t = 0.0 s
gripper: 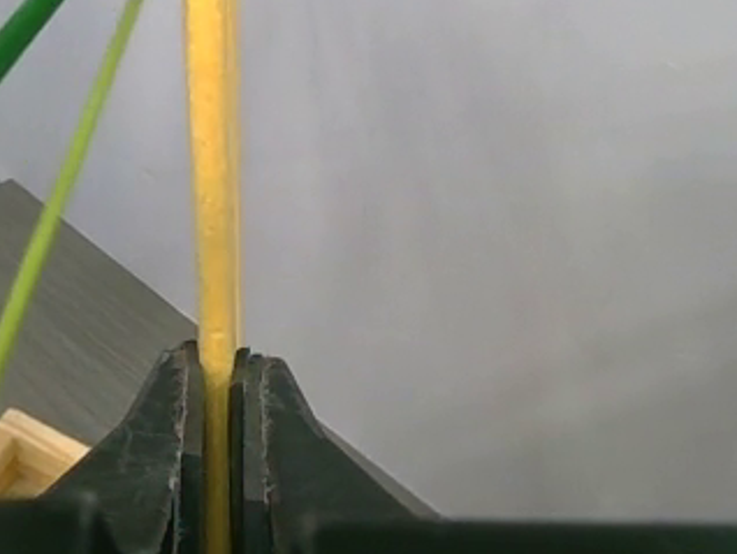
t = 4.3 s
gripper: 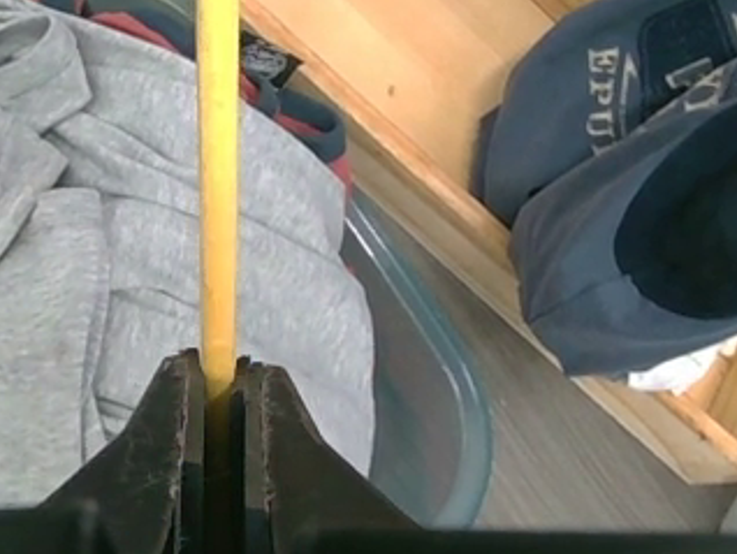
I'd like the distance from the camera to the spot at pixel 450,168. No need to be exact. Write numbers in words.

sixty-one centimetres

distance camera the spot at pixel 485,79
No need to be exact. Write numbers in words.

sixty-five centimetres

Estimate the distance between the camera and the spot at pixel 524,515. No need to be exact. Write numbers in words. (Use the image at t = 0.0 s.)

fifty-seven centimetres

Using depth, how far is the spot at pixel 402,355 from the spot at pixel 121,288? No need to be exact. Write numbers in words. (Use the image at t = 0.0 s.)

twenty-four centimetres

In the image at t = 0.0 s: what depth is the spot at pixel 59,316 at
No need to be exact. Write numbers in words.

sixty-five centimetres

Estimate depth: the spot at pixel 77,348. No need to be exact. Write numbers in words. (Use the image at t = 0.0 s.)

sixty-three centimetres

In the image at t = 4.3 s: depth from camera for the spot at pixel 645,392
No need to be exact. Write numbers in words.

fifty-eight centimetres

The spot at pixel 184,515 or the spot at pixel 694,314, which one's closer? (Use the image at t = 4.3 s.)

the spot at pixel 184,515

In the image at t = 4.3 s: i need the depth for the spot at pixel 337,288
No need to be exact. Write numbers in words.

forty-three centimetres

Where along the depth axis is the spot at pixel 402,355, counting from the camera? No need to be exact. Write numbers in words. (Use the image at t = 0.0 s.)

fifty-six centimetres

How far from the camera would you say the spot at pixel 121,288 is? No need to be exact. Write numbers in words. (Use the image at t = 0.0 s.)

sixty-eight centimetres

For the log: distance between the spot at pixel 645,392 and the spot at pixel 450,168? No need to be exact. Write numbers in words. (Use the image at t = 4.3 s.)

nineteen centimetres

